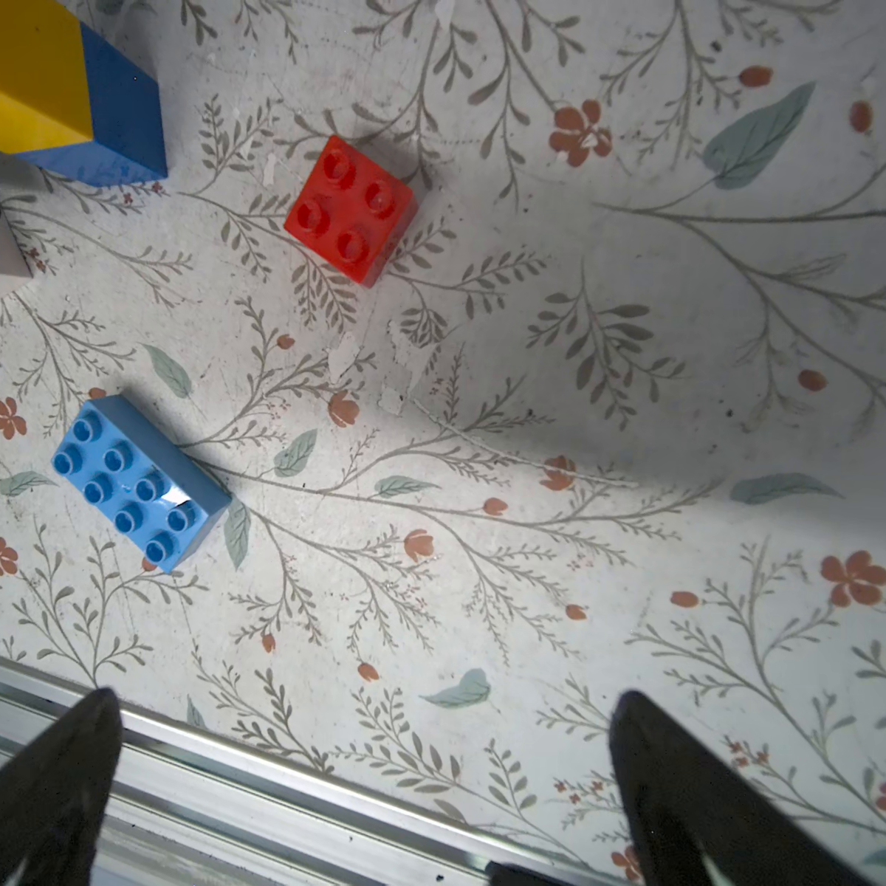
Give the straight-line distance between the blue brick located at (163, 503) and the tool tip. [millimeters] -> 128 mm
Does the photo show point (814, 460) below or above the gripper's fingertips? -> above
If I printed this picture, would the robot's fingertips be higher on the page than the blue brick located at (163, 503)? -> no
